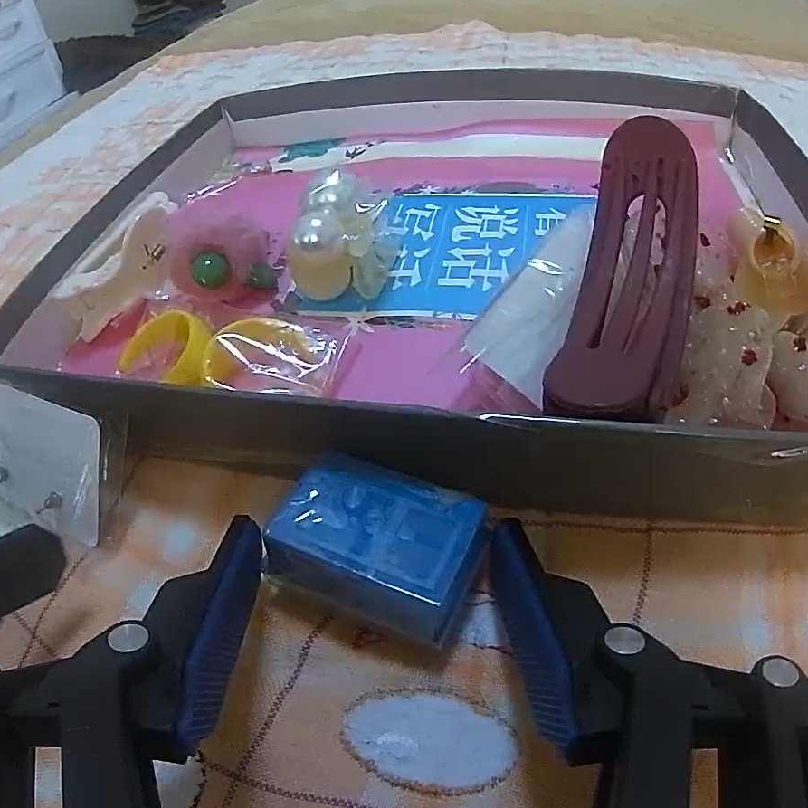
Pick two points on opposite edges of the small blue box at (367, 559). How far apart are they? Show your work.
Real size ≈ 3.1 cm
Edges: (348, 610), (401, 475)
Apparent size = √((401 − 348)² + (610 − 475)²) = 145 px
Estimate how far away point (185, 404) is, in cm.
13.0
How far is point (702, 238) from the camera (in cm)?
14.0
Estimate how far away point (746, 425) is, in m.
0.102
